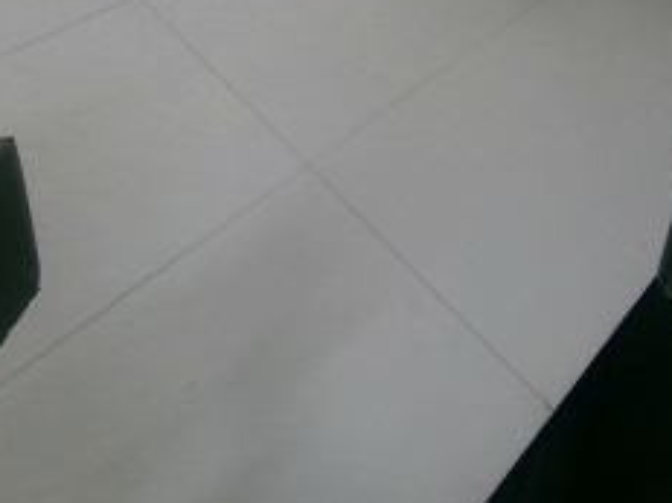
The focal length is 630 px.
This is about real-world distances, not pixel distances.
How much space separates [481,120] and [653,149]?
0.076m

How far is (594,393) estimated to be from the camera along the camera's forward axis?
0.667ft

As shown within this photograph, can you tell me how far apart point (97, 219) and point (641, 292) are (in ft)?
0.602

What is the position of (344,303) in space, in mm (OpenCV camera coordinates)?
(2, 16, 193)

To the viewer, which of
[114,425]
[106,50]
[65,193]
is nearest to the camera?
[114,425]

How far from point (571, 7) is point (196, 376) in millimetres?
238

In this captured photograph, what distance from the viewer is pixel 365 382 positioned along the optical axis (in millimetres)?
184

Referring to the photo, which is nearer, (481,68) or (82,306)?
(82,306)

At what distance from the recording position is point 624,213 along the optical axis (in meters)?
0.240

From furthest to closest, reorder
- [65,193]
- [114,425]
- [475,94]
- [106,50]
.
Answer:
[475,94]
[106,50]
[65,193]
[114,425]

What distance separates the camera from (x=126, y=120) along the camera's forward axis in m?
0.201

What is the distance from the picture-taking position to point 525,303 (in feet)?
0.691

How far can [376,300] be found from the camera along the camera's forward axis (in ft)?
0.644

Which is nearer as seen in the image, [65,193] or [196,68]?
[65,193]

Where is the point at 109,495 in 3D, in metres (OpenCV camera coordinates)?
(-0.055, 0.059, 0.153)

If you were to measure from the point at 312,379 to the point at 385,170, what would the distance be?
7.9 cm

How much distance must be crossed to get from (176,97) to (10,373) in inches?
4.02

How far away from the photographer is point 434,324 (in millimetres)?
198

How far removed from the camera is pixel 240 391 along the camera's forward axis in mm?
173

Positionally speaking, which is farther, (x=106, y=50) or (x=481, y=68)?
(x=481, y=68)

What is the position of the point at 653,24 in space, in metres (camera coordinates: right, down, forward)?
(0.150, -0.108, 0.299)

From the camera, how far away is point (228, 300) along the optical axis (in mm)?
183

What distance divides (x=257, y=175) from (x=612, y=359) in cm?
13.0
